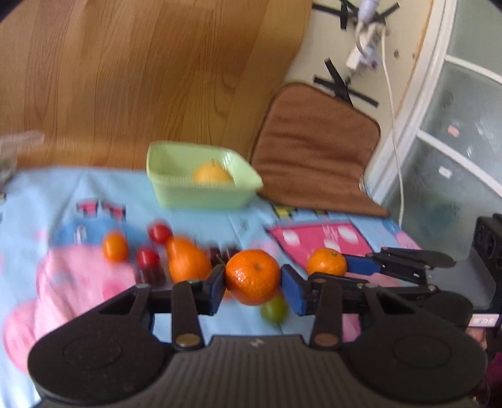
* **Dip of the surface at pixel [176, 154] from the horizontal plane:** 65 deg
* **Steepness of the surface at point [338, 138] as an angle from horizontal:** 89 deg
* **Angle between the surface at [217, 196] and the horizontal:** 77 deg
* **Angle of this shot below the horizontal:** 29 deg
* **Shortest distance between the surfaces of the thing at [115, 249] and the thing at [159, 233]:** 30 mm
